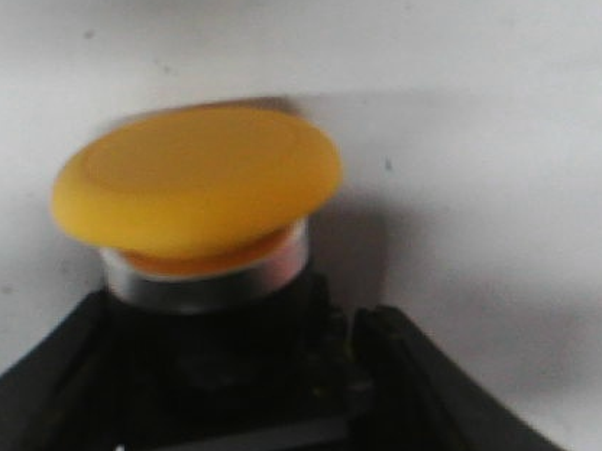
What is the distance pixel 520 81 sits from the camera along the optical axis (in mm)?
114

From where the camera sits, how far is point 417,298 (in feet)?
0.41

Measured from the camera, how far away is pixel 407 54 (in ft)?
0.36

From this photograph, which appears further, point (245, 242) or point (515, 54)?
point (515, 54)

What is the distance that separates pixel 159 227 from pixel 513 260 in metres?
0.07

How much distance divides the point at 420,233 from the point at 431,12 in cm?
3.6

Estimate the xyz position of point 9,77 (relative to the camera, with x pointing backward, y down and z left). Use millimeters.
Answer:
(-100, -22, 42)

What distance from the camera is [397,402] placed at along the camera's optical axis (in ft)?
0.33

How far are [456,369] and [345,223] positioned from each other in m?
0.03

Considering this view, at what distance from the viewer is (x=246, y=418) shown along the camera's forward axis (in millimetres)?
99

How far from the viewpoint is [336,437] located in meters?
0.10

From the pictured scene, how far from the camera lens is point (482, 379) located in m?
0.13

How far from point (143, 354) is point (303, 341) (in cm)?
2.3

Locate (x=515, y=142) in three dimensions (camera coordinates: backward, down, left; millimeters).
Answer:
(-118, -14, -35)

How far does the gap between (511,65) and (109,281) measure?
0.228ft

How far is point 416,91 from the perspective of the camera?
11.2 centimetres

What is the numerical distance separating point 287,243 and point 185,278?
14 millimetres

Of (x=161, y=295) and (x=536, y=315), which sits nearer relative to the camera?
(x=161, y=295)

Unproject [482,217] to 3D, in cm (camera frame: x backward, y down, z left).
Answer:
(-12.2, -0.1, -3.0)

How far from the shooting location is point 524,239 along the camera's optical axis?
12.5cm
